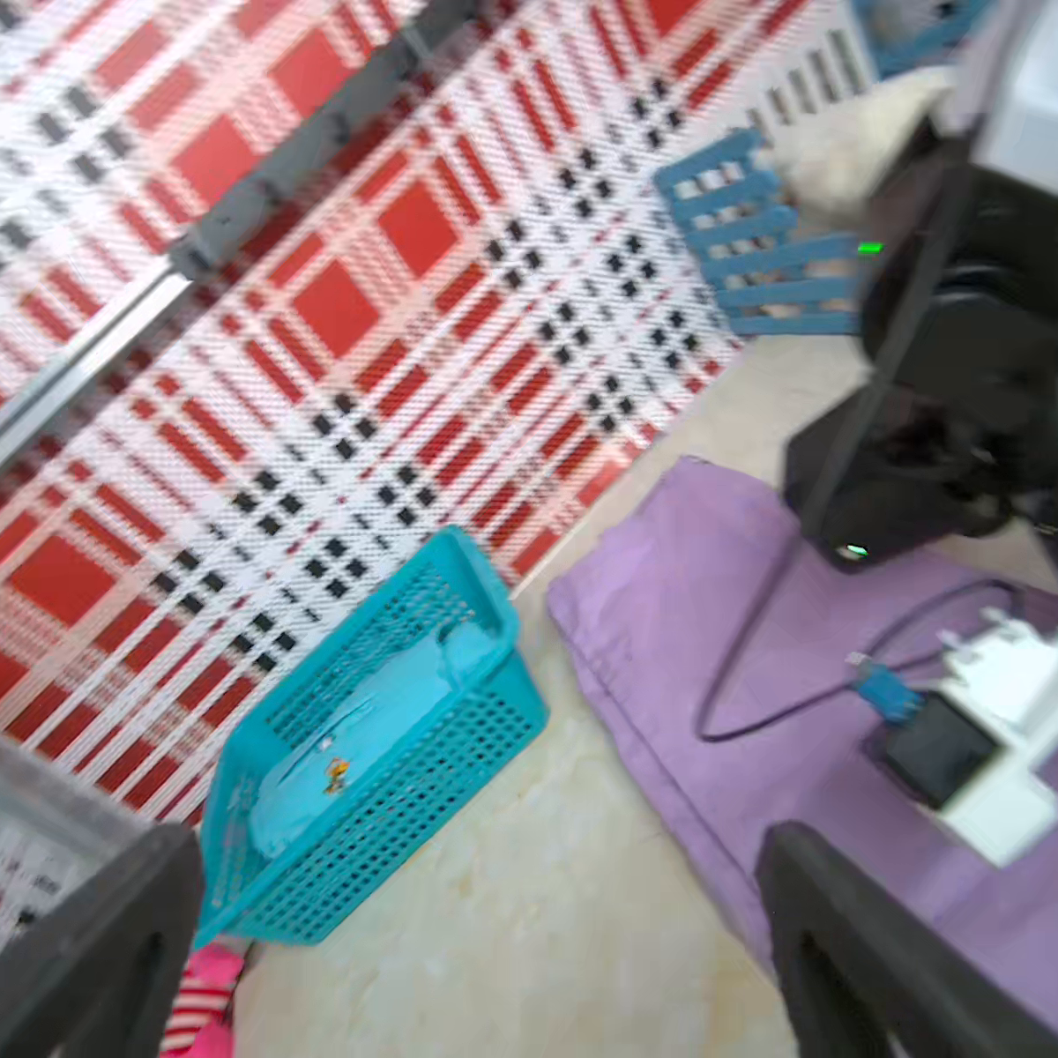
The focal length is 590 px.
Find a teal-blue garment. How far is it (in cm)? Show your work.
Pixel: (389, 703)
Edge pixels: (250, 835), (477, 623)
Span in the image = sqrt((477 - 250)^2 + (835 - 623)^2) = 311 px
Actual span ≈ 27.0 cm
Depth = focal length * actual span / span in the image = 590 * 27.0 / 311 = 51.2 cm
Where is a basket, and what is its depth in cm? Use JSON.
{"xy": [283, 897], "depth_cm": 46.1}
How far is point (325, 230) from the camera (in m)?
0.578
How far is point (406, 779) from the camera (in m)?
0.461
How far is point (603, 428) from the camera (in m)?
0.747
